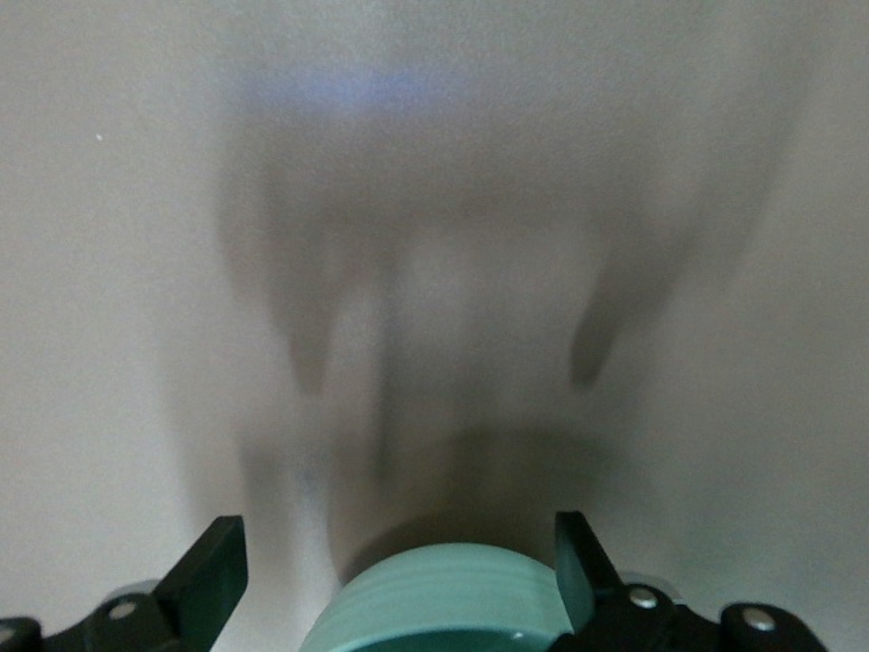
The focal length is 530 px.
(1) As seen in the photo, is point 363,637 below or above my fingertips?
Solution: below
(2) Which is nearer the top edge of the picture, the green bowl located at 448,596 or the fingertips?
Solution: the fingertips
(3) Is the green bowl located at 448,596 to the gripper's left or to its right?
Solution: right
